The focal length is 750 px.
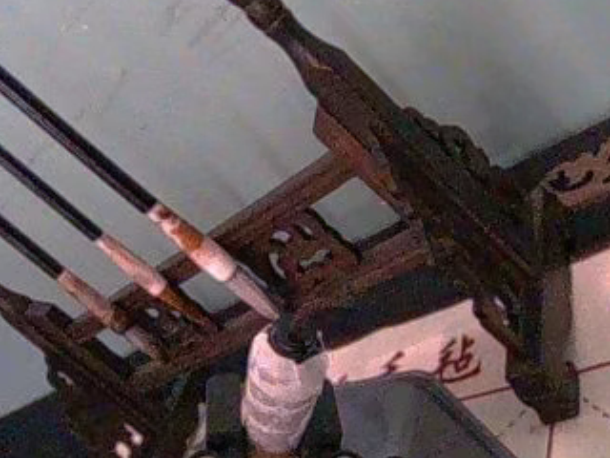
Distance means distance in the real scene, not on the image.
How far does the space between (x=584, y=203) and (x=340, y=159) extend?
4.72 inches

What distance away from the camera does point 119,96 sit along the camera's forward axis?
44.6 cm

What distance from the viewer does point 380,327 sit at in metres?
0.383

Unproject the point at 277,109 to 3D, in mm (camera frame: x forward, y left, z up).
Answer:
(422, 16, 68)

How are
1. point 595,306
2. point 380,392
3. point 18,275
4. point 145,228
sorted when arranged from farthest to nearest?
point 18,275 → point 145,228 → point 595,306 → point 380,392

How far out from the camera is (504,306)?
0.276m

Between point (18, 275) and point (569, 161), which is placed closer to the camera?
point (569, 161)

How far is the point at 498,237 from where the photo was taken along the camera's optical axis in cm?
28.3

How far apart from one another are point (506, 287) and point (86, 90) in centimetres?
29.0

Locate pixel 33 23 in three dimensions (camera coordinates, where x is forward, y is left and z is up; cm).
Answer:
(42.2, 16.0, 12.1)

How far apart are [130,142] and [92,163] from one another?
18.2cm

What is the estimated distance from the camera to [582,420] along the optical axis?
0.261 m

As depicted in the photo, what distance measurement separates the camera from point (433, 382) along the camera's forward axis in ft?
0.755

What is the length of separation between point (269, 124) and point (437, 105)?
0.321 feet

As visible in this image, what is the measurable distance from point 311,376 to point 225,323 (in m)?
0.230

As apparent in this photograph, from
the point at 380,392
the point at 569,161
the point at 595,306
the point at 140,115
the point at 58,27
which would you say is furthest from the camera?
the point at 140,115

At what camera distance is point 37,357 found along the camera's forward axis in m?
0.739

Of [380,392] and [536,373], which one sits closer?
[380,392]

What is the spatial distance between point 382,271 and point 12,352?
0.555 m

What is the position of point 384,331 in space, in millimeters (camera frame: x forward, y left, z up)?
(379, -38, -49)

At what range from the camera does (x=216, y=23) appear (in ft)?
1.279

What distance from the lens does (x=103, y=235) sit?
1.090 ft

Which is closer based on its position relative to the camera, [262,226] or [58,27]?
[262,226]
